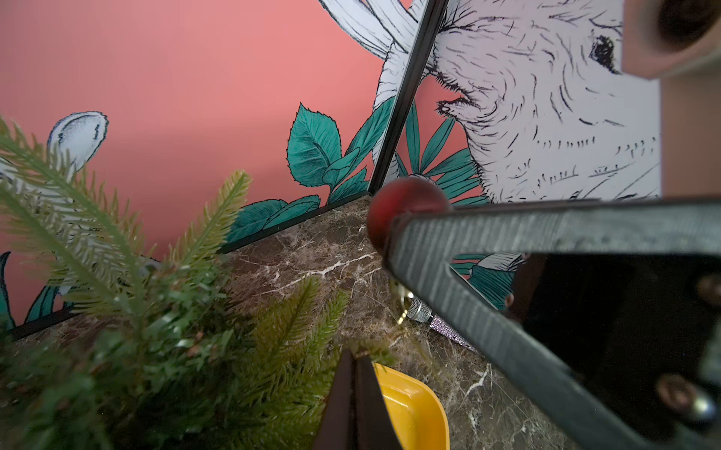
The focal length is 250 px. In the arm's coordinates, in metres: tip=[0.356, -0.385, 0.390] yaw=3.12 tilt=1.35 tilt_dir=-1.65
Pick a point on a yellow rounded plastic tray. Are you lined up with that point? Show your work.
Yellow rounded plastic tray: at (417, 413)
Spot straight below the gripper: (354, 361)
Gap right in the picture ≈ 0.180 m
Gap up in the picture ≈ 0.078 m (as if seen from straight overhead; perspective puts the point's pixel below the landing spot)
Picture right, in the arm's axes = (cos(yaw), sin(yaw)) = (cos(3.12), sin(3.12)) = (-1.000, 0.022)
Picture up, in the arm's axes = (-sin(yaw), cos(yaw)) = (-0.022, -1.000)
Move = gap right × picture right + gap up × picture up = 0.180 × (-1.000, 0.022) + 0.078 × (-0.022, -1.000) = (-0.182, -0.074) m
Target = tip + move = (0.356, -0.385) + (-0.182, -0.074) = (0.174, -0.459) m
Distance to move = √((-0.182)² + (-0.074)²) = 0.196 m
Lined up (within 0.02 m)? 0.196 ≥ 0.02, so no
